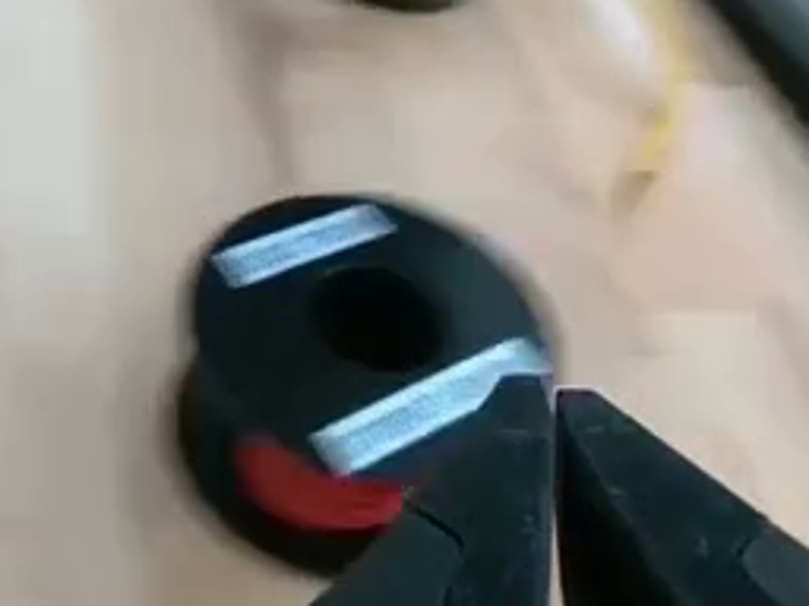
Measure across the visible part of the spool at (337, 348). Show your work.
True span ~ 6.9 cm
Edge pixels: (195, 484), (458, 233)
Apparent span = sqrt((458 - 195)**2 + (484 - 233)**2) = 364 px
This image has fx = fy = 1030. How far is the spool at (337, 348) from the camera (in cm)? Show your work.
Depth = focal length * true span / apparent span = 1030 * 6.9 / 364 = 19.5 cm
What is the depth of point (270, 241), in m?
0.190
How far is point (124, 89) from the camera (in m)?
0.263
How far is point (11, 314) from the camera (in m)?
0.203
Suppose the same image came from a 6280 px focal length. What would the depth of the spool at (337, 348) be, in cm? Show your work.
Depth = focal length * true span / apparent span = 6280 * 6.9 / 364 = 119.0 cm
